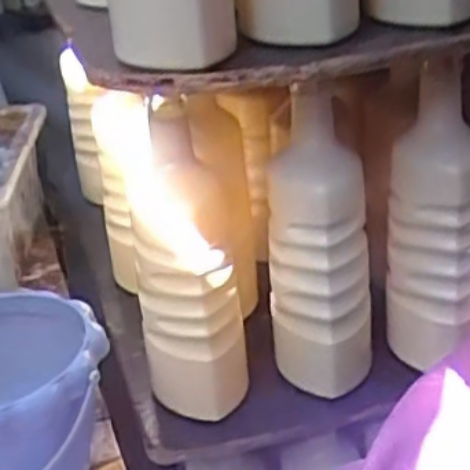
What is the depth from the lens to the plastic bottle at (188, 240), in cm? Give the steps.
Opposite edges: (166, 100), (206, 421)
True size across the line of sight ≈ 23.0 cm
Apparent size = √((206 - 166)² + (421 - 100)²) = 323 px
Focal length ≈ 830 px
Distance from the camera = focal length · true size / apparent size = 830 · 23.0 / 323 = 59.1 cm
